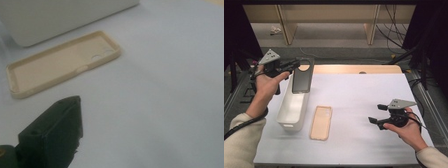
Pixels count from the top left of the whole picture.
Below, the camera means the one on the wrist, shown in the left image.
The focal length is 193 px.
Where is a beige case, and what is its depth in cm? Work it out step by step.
Location: (59, 64)
Endpoints: (9, 84), (115, 41)
Size in the image = sqrt((115 - 9)**2 + (84 - 41)**2) = 114 px
Actual size ~ 16.6 cm
Depth = focal length * actual size / size in the image = 193 * 16.6 / 114 = 28.1 cm
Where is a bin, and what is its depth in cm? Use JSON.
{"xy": [59, 9], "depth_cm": 32.3}
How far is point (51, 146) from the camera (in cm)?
6.7
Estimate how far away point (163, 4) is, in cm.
40.8
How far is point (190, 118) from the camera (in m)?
0.215
